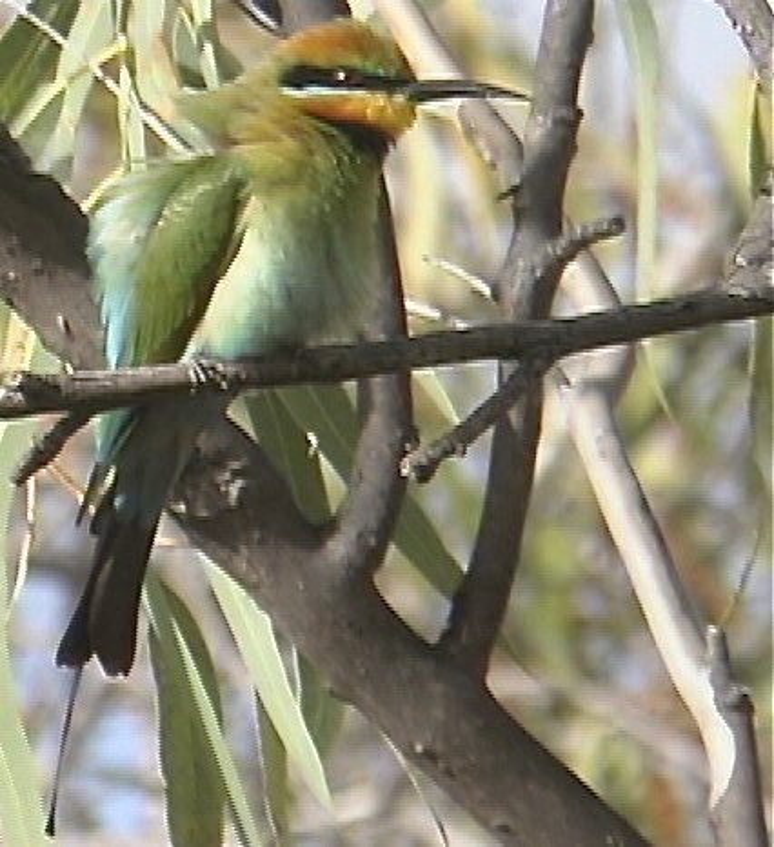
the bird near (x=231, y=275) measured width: 75 millimeters.
